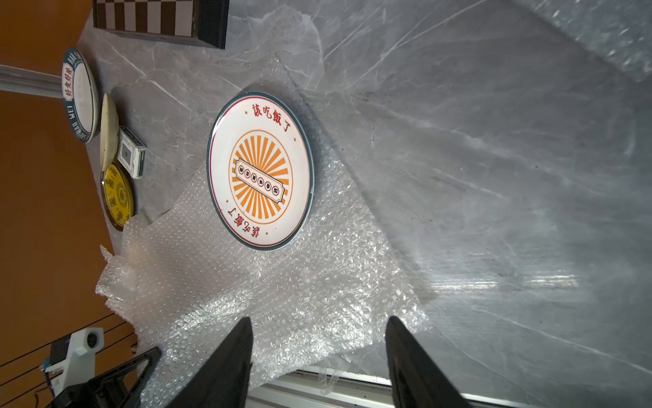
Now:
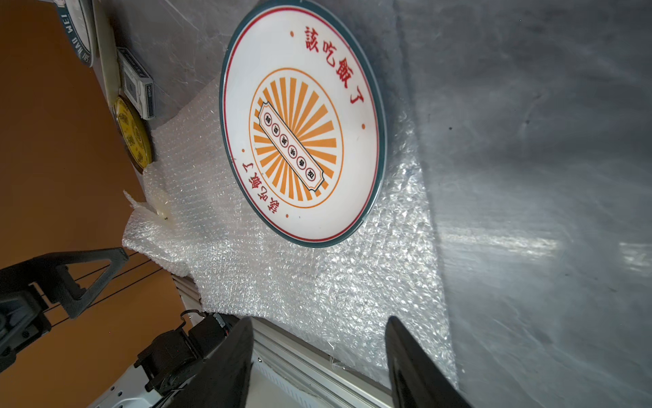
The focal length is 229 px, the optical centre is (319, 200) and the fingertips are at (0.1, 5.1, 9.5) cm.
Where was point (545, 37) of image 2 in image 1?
[369, 102]
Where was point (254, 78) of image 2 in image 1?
[229, 148]
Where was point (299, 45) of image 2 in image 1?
[256, 116]
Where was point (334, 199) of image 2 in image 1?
[293, 199]
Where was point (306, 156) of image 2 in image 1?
[269, 179]
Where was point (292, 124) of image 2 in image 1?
[259, 165]
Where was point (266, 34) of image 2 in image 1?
[237, 110]
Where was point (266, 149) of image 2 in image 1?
[243, 191]
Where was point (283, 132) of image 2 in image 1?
[252, 172]
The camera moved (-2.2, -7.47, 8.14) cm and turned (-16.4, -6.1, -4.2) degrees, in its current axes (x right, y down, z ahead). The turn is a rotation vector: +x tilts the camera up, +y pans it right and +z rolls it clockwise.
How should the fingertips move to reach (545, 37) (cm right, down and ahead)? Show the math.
Same point in image 1: (369, 102)
Lens distortion: small
With the camera's turn undone = (369, 102) rotated by (16.4, 6.1, 4.2) degrees = (420, 11)
Parallax in x = 420 - 545 = -125 px
Pixels from centre = 420 - 319 = 101 px
Depth = (focal length × move right - pixels from centre × move ahead) / parallax = (229 × (-2.2) - 101 × 8.14) / (-125) = (-503.8 - 822.14) / (-125) = -1325.94 / (-125) = 10.6 cm
Right of the camera ≈ 10.5 cm
Down from the camera ≈ -7.0 cm
From the fingertips = (right, down, depth) - fingertips = (10.5, -7.0, 10.6) - (0.1, 5.1, 9.5) = (10.4, -12.1, 1.1) cm
Between the fingers? no
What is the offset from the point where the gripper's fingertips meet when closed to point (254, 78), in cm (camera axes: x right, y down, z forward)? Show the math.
Same point in image 1: (229, 148)
Lens distortion: small
With the camera's turn undone = (229, 148) rotated by (16.4, 6.1, 4.2) degrees = (254, 69)
Parallax in y = 69 - 78 = -9 px, too small to triangulate
Depth ≈ 20.7 cm
Right of the camera ≈ -5.9 cm
Down from the camera ≈ -10.3 cm
From the fingertips = (right, down, depth) - fingertips = (-5.9, -10.3, 20.7) - (0.1, 5.1, 9.5) = (-6.0, -15.4, 11.2) cm
Between the fingers? no
